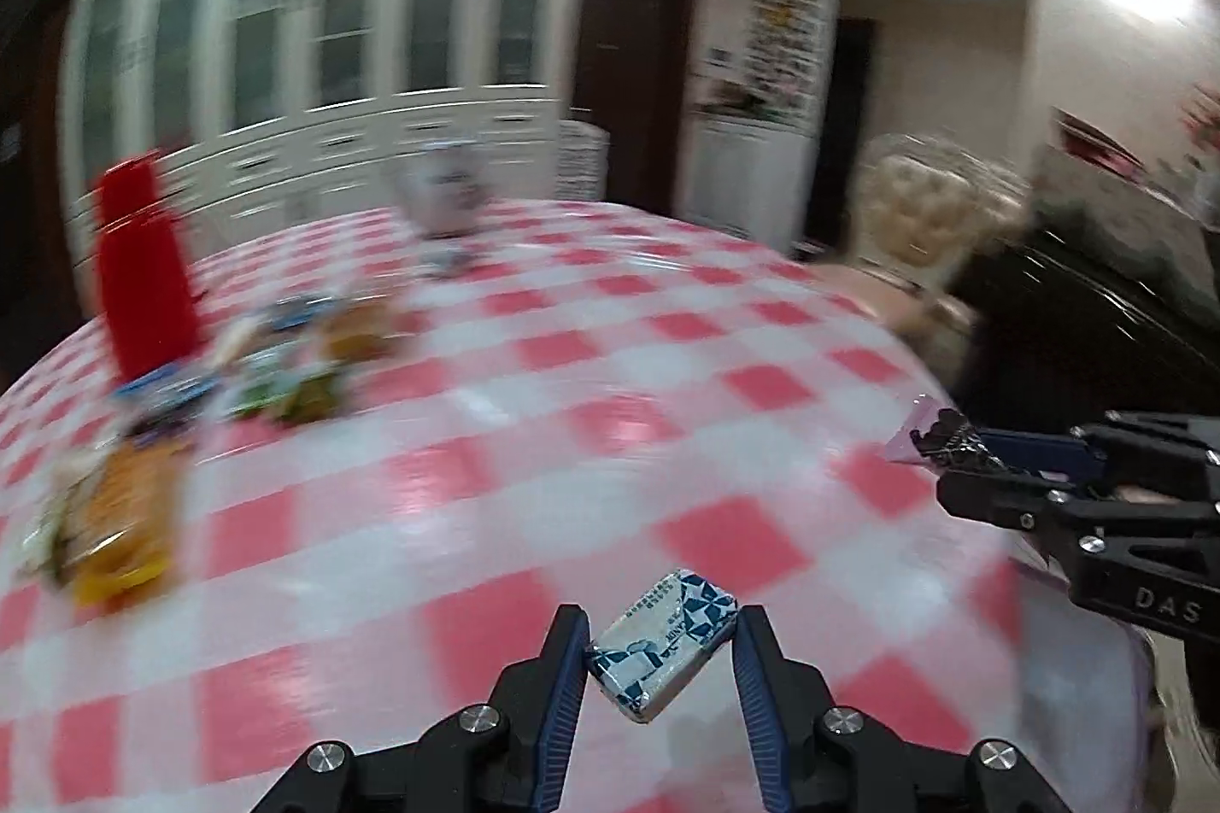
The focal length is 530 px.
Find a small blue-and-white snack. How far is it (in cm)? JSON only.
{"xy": [649, 654], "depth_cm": 10.3}
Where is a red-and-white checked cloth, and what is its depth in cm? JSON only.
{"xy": [635, 396], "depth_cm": 33.7}
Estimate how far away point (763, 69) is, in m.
2.72
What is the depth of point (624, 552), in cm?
23.5
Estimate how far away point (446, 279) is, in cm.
50.5
